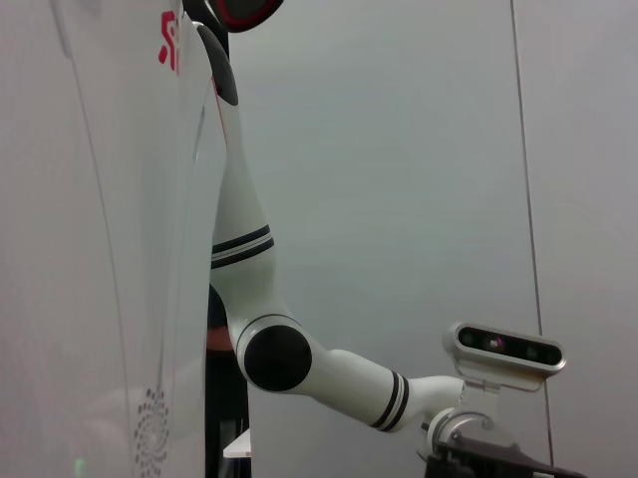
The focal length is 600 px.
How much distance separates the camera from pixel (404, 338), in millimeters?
Estimated at 801 mm.
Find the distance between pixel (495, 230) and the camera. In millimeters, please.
Estimated at 802 mm.
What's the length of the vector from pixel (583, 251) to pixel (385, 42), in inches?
I'd say 15.2 in.
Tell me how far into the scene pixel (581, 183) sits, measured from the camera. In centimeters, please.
79.8 cm, roughly.
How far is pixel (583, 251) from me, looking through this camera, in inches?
It's 31.1 in away.
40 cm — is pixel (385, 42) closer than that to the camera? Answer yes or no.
no
